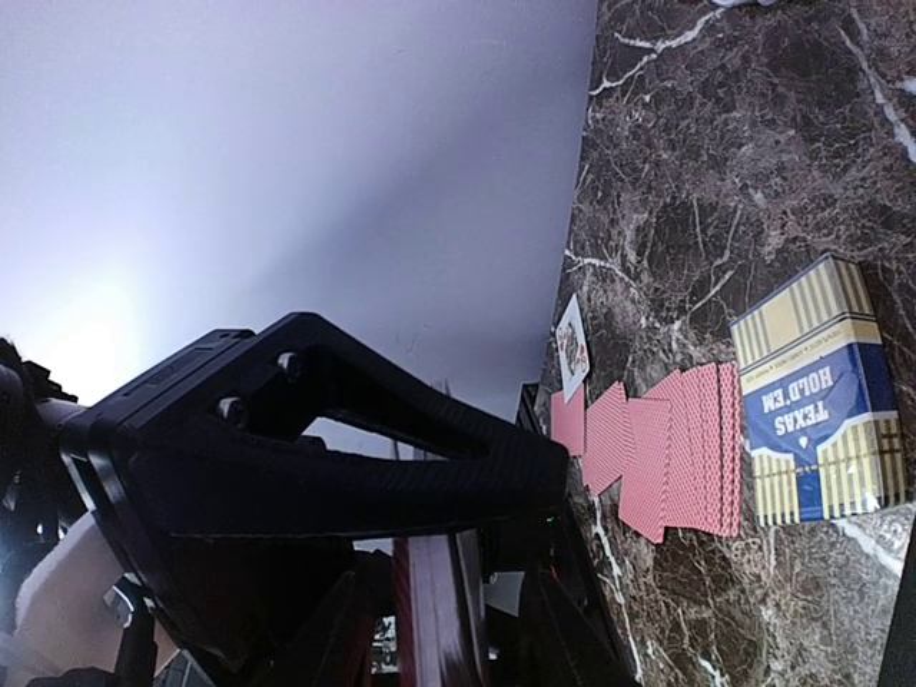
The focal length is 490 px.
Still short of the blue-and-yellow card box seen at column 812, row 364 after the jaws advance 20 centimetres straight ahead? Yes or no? no
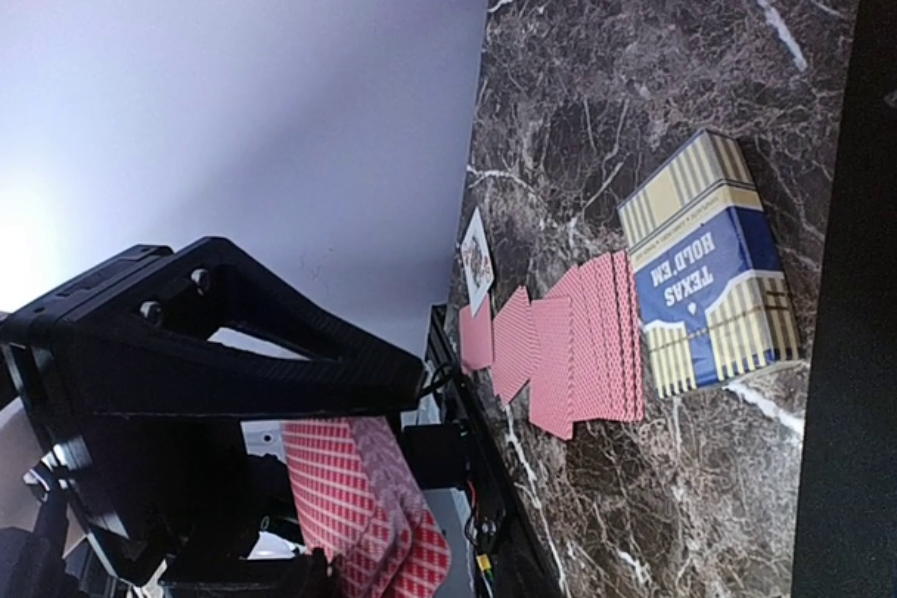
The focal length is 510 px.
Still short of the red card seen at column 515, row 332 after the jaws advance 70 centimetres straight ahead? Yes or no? no
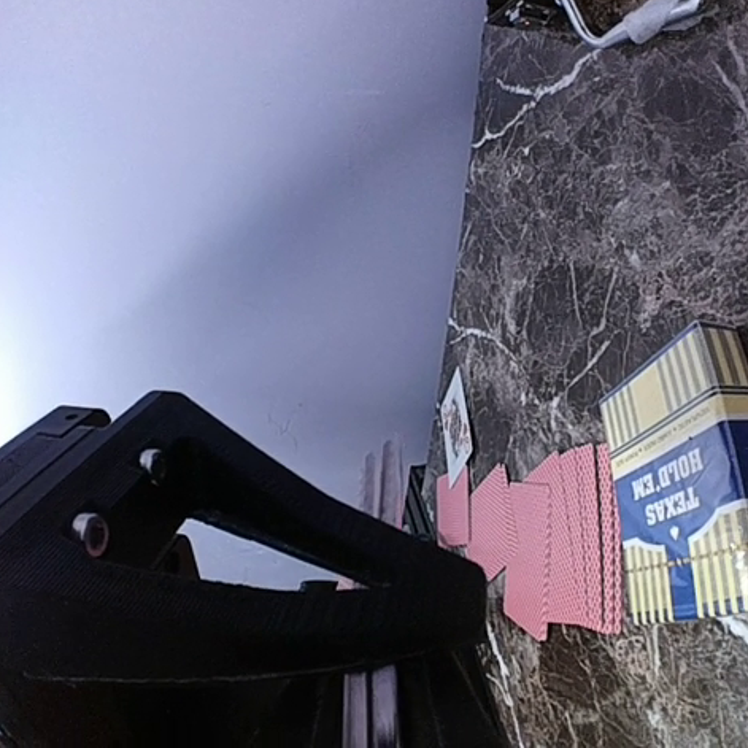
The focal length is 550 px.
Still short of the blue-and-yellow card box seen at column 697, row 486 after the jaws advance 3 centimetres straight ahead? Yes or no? yes
